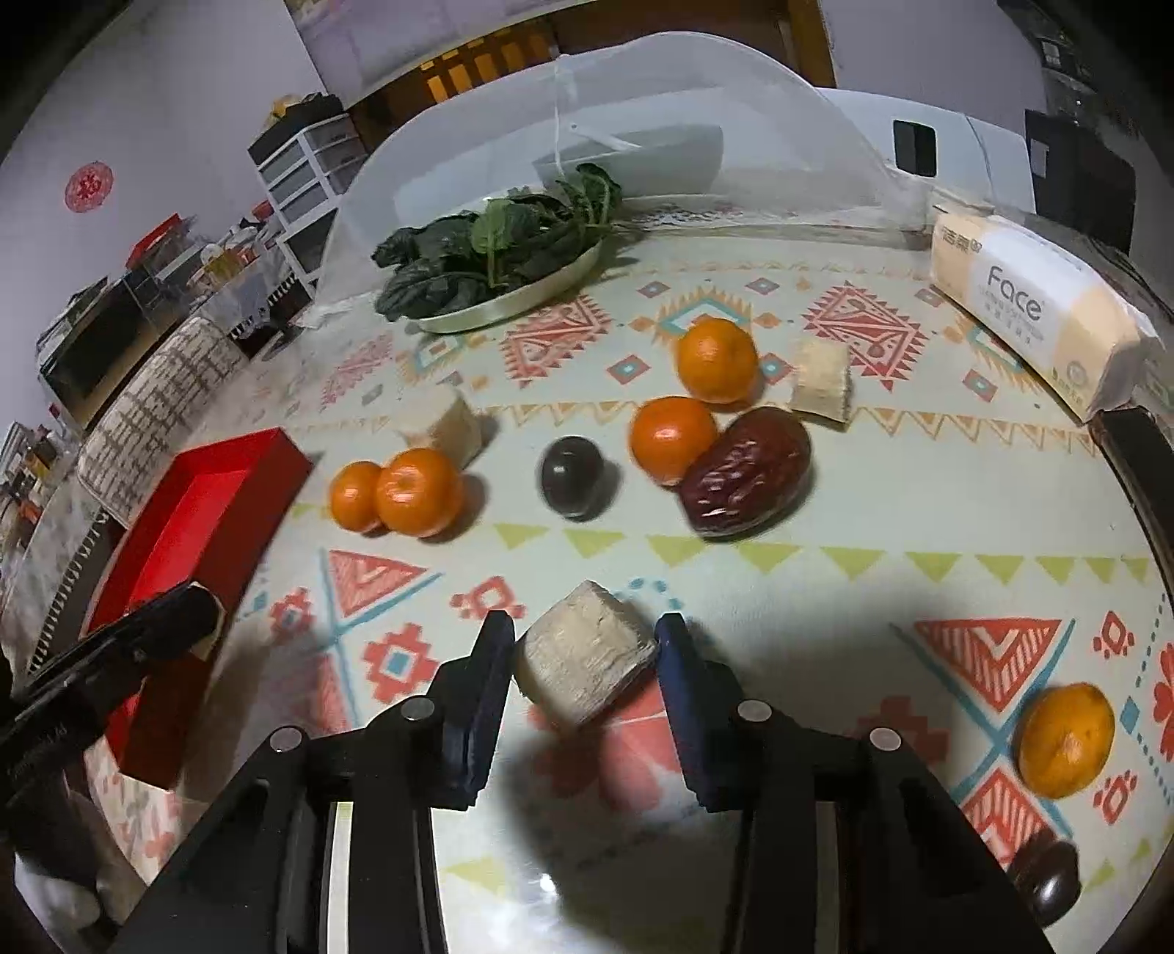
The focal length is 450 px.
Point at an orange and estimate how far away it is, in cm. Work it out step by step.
Position in the image: (670, 432)
Opposite edges: (640, 466), (697, 400)
Size in the image = √((697 - 640)² + (466 - 400)²) = 87 px
Real size ≈ 3.1 cm
Depth = focal length · real size / size in the image = 450 · 3.1 / 87 = 16.0 cm
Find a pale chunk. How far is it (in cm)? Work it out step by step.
Position in the image: (588, 643)
Opposite edges: (541, 616), (619, 693)
Size in the image = √((619 - 541)² + (693 - 616)²) = 110 px
Real size ≈ 2.8 cm
Depth = focal length · real size / size in the image = 450 · 2.8 / 110 = 11.5 cm
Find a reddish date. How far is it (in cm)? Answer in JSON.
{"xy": [756, 468], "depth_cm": 12.7}
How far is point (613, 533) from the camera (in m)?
0.161
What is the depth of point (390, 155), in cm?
38.5
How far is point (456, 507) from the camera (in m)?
0.175
